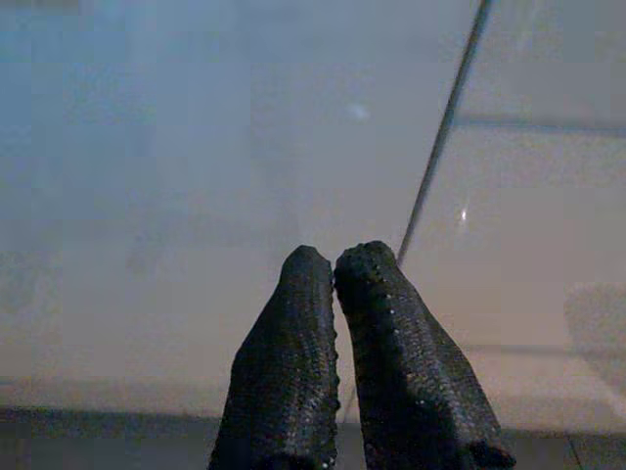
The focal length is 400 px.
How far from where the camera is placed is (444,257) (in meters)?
0.347

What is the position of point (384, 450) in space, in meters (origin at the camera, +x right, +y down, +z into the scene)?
(0.012, 0.035, 0.063)

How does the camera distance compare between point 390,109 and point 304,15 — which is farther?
point 390,109

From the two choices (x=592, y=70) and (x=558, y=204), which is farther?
(x=558, y=204)

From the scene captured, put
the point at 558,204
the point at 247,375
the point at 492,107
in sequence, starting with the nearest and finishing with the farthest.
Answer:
1. the point at 247,375
2. the point at 492,107
3. the point at 558,204

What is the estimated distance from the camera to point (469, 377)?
6.3 cm

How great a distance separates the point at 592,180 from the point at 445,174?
105mm

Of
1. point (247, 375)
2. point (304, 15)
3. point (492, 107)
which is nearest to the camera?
point (247, 375)

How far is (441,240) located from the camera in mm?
332

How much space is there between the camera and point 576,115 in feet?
0.803

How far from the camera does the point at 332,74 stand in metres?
0.230

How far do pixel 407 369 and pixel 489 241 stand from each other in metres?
0.300

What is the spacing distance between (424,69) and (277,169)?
4.61 inches

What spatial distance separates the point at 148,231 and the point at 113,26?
17.0cm

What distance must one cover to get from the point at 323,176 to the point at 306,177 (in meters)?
0.012

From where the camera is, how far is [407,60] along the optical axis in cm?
22.4

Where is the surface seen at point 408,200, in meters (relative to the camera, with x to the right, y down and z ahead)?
(0.075, -0.025, 0.301)

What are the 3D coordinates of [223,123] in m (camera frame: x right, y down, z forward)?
(-0.056, -0.071, 0.256)

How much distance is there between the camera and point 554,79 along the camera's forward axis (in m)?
0.229

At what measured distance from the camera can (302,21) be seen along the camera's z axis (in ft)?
0.683

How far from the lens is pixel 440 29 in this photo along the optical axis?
0.694 ft

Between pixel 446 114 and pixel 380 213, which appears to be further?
pixel 380 213

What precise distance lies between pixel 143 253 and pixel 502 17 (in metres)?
0.326
